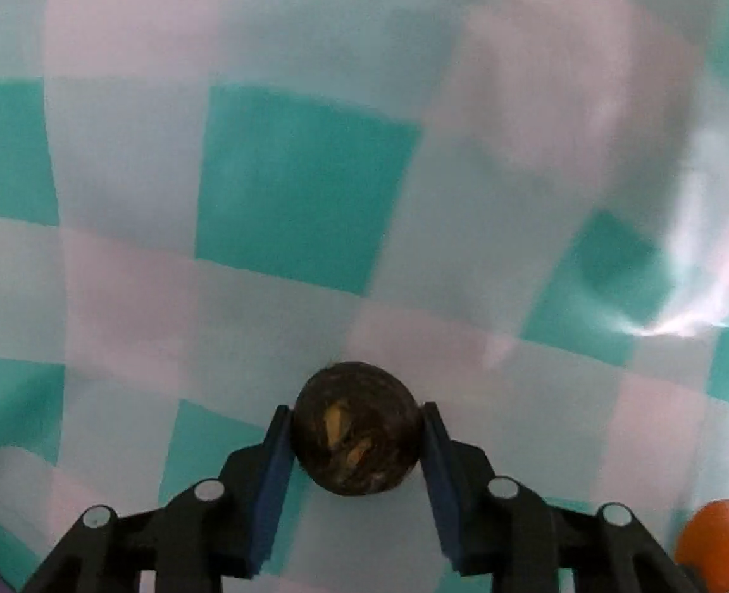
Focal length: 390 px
- How far into the scene is the spot at pixel (348, 474), counting from the camera? Round it. Write numbers in words.
- Ten centimetres
- Where in the image can you see a dark brown round fruit? If it isn't there, say "NOT_FOUND".
- (357, 430)
- Looking at this photo, what's the depth of the teal-and-white checked tablecloth @ (297, 189)? Round it. Write numbers in words. If it isn't there, say "NOT_FOUND".
- Ten centimetres
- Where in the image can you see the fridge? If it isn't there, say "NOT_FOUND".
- NOT_FOUND
